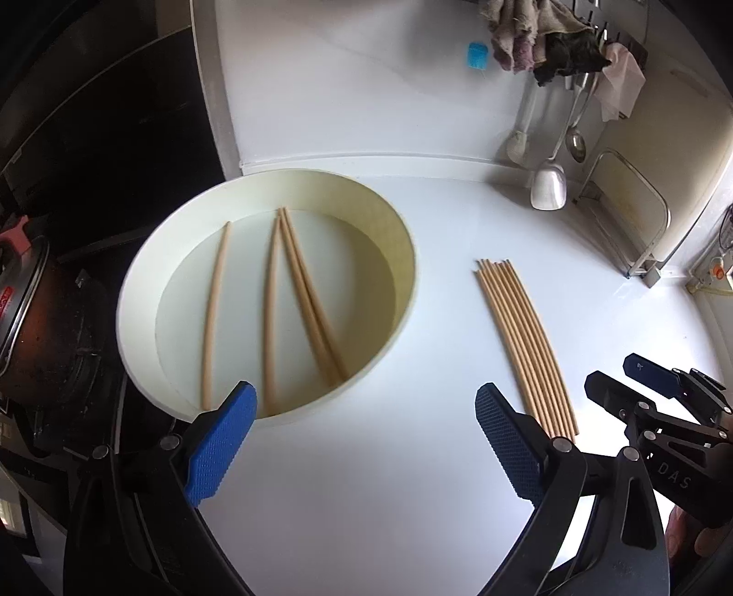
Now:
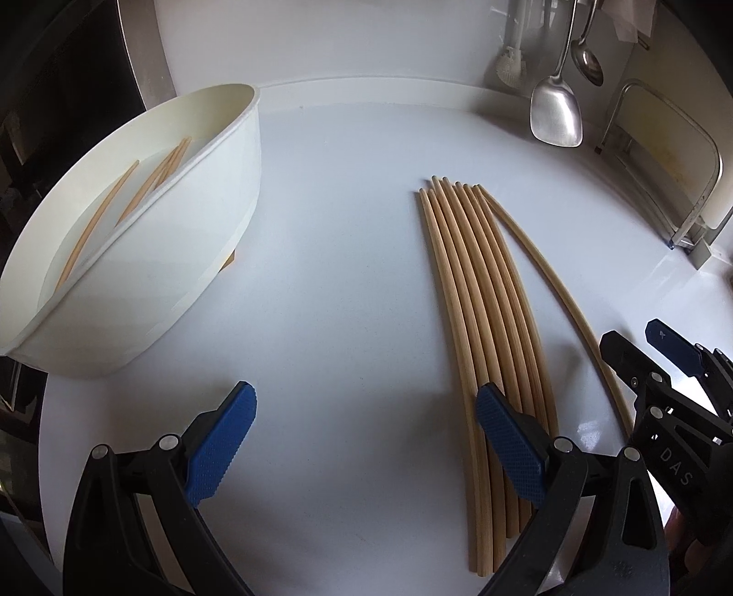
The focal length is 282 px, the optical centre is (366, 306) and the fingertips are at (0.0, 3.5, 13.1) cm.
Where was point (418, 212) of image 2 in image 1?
[481, 288]
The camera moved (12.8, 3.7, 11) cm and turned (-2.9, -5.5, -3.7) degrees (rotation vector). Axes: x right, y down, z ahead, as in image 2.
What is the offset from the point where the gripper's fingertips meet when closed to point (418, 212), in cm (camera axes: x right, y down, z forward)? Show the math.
Same point in image 1: (481, 288)
Lens distortion: too large to triangulate
Depth ≈ 18.5 cm
Right of the camera ≈ 3.6 cm
Down from the camera ≈ -6.5 cm
From the fingertips = (right, down, depth) − fingertips = (3.6, -6.5, 18.5) − (0.0, 3.5, 13.1) = (3.6, -10.0, 5.4) cm
Between the fingers? no
